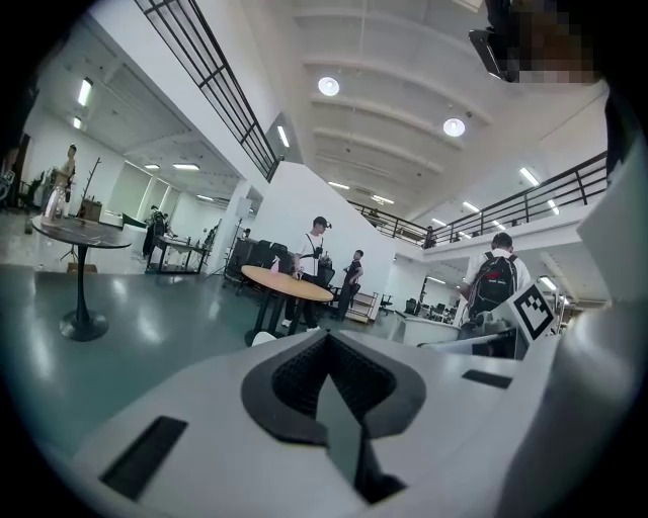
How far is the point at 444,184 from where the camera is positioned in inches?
188.38

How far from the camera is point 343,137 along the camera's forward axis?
513.0 centimetres

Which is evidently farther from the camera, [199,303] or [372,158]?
[372,158]

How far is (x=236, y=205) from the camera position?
10.431 ft

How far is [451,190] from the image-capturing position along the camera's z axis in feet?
14.73

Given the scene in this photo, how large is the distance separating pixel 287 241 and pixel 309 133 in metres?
4.67

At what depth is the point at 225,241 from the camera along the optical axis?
3198mm

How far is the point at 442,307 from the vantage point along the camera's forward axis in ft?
19.63

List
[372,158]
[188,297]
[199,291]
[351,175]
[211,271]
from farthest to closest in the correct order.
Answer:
1. [351,175]
2. [372,158]
3. [211,271]
4. [199,291]
5. [188,297]

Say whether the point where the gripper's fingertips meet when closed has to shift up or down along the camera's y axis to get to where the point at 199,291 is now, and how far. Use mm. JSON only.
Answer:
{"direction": "down", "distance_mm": 487}

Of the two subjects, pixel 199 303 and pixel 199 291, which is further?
pixel 199 291

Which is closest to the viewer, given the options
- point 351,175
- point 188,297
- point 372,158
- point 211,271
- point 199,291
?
point 188,297

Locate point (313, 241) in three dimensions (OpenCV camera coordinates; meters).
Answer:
(-0.172, -0.241, 2.250)

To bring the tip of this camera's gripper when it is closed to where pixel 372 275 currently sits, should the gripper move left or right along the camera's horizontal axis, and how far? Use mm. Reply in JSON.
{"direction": "right", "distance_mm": 1174}

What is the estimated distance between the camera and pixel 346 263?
12.302 ft

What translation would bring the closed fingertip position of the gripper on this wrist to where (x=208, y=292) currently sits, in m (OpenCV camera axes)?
(-1.890, 0.519, 1.974)

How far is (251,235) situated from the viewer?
12.907 ft

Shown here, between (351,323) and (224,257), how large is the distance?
3.35 m

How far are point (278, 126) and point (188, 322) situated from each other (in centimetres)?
657.4

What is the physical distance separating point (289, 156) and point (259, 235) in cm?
433.2

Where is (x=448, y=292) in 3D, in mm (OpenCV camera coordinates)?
(5886, 1700, 6079)

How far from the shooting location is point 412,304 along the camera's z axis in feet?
18.49

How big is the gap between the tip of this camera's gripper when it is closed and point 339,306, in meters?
3.27

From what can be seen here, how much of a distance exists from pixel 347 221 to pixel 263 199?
244.6 centimetres

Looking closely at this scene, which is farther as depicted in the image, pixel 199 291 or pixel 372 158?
pixel 372 158

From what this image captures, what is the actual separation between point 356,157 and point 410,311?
6944 millimetres

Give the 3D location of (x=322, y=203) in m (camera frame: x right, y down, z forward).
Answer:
(-0.066, -1.426, 3.922)
